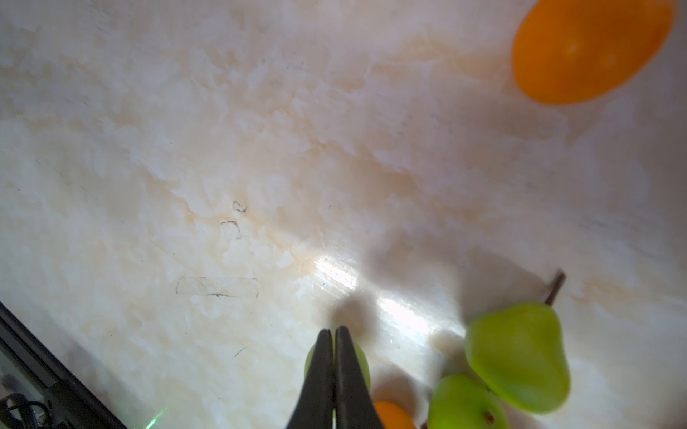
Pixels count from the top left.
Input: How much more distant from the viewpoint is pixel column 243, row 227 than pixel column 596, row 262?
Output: 50mm
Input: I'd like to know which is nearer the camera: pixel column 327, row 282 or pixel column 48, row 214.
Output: pixel column 327, row 282
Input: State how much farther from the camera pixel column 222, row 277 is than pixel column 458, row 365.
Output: 39mm
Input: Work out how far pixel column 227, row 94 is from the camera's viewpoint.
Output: 130mm
